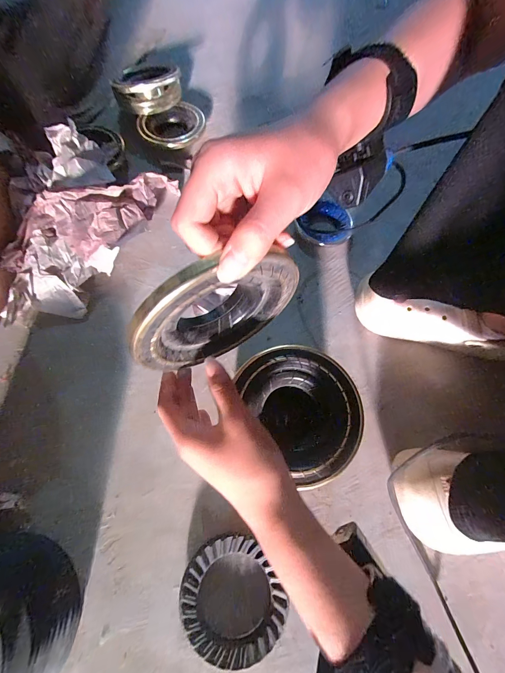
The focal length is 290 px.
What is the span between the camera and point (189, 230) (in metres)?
0.146

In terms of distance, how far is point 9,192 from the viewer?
0.399 meters

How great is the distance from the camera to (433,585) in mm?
332

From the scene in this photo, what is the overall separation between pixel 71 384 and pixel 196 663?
1.137 feet

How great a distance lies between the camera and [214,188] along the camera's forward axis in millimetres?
143

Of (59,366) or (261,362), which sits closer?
(261,362)

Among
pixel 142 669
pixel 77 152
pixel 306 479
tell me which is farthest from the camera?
pixel 77 152

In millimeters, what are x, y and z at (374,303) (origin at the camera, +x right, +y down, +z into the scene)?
(173, -47, 423)

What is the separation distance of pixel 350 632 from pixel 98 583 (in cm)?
31.3

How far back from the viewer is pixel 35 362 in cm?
40.6

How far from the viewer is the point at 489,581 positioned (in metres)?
0.347

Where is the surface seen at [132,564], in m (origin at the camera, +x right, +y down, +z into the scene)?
(-0.136, 0.259, 0.332)

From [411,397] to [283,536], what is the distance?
330 millimetres

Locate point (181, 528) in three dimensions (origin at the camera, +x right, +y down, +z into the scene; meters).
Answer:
(-0.084, 0.228, 0.347)

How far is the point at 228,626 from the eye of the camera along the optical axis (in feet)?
1.014

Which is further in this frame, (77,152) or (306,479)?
(77,152)

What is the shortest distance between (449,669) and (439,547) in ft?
0.799

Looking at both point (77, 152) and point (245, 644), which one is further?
point (77, 152)

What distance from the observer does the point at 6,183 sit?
39.0 cm

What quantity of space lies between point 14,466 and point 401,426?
491 mm

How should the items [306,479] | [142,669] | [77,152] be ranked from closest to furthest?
[306,479]
[142,669]
[77,152]

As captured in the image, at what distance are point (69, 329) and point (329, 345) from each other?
0.382m

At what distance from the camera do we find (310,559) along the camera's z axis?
0.158 metres
